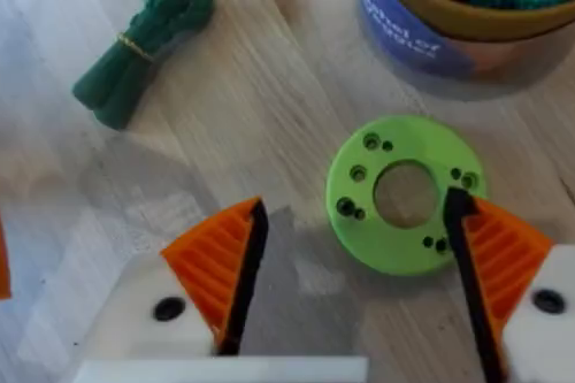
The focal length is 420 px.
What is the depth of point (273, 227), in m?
0.247
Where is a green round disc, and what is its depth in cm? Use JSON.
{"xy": [399, 139], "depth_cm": 23.2}
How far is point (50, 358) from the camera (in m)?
0.242
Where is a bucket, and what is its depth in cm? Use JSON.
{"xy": [452, 39], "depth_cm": 18.1}
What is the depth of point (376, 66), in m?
0.256
